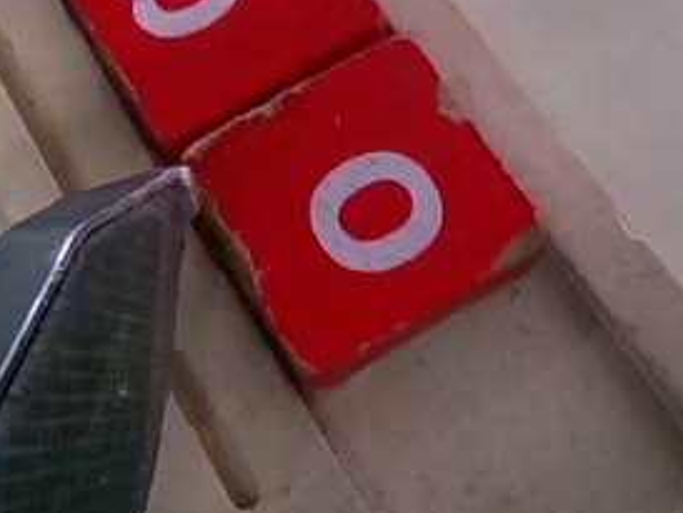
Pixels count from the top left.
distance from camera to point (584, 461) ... 106 millimeters
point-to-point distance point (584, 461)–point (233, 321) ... 41 millimeters
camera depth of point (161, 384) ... 96 millimeters
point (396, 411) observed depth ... 109 millimeters
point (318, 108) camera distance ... 113 millimeters
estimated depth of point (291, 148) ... 112 millimeters
